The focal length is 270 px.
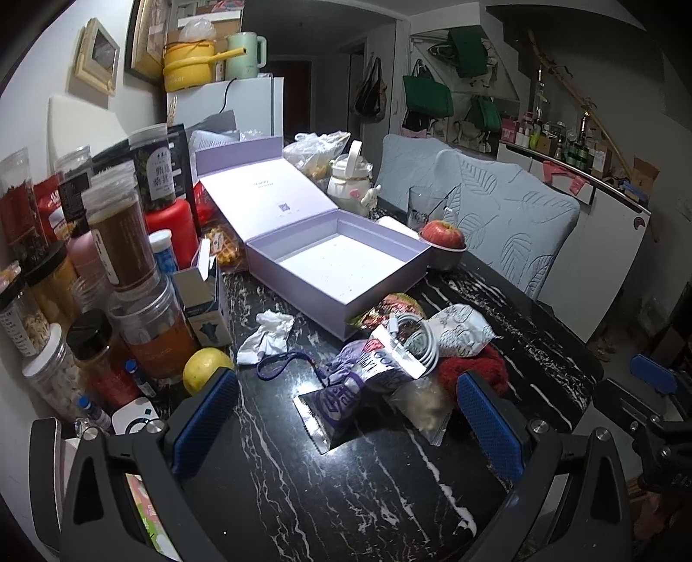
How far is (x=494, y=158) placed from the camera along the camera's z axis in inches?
79.45

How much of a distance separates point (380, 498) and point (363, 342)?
167 millimetres

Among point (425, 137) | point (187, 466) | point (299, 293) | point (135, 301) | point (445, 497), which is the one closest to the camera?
point (187, 466)

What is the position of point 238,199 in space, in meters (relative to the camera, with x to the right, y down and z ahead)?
(-0.202, -0.175, 0.451)

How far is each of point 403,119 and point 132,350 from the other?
7.369 feet

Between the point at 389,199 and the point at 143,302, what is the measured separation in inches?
40.55

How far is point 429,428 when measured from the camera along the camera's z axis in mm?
232

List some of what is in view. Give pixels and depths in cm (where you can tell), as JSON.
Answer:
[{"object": "purple snack packet", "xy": [346, 391], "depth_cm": 21.4}, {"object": "white kettle", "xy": [350, 182], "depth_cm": 52.8}, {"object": "clear bag", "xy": [422, 407]}, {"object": "black marble table", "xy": [303, 476], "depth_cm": 19.4}, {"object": "lemon", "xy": [206, 374]}, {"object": "coiled white cable", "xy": [422, 344]}]

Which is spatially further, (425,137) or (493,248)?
(425,137)

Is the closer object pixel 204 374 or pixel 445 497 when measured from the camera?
pixel 445 497

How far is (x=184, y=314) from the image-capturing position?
267 mm

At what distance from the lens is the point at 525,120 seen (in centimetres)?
132.3

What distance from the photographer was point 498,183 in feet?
1.962

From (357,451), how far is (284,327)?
0.174m

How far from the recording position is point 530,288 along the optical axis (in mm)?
541

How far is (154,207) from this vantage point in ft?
0.904

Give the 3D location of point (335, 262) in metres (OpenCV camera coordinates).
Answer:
(-0.017, -0.053, 0.471)

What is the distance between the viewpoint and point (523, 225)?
54.7cm
